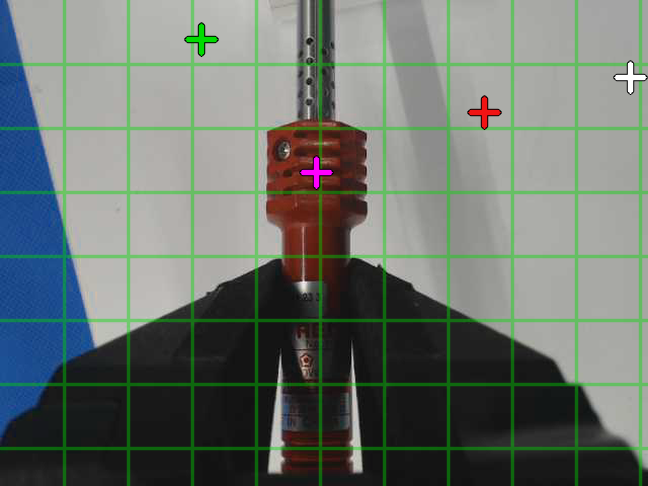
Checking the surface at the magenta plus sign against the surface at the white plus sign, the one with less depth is the surface at the magenta plus sign.
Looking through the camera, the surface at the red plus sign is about 21 cm away.
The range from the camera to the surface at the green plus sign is 21 cm.
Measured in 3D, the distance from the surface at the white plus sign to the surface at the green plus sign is 14 cm.
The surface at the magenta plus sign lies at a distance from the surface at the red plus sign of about 9 cm.
